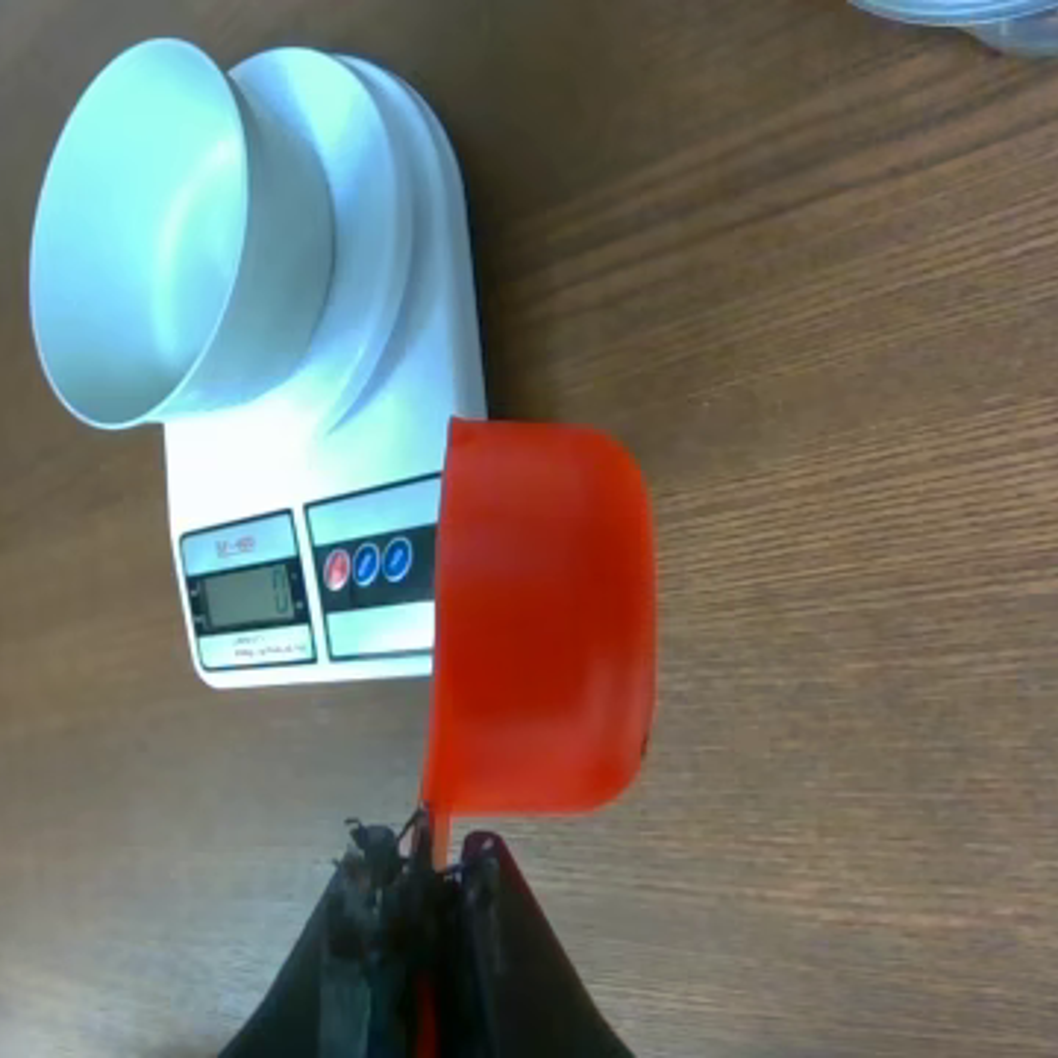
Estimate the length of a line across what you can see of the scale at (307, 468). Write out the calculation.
Physical size: about 22.0 cm
Edges: (259, 683), (386, 70)
Size in the image = sqrt((386 - 259)^2 + (683 - 70)^2) = 626 px
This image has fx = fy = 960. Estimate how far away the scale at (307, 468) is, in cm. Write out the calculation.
Distance = focal length * physical size / size in the image = 960 * 22.0 / 626 = 33.7 cm
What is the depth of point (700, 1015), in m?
0.260
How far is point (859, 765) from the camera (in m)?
0.236
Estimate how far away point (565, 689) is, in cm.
9.7
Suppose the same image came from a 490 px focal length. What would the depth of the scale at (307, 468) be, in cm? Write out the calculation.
Distance = focal length * physical size / size in the image = 490 * 22.0 / 626 = 17.2 cm
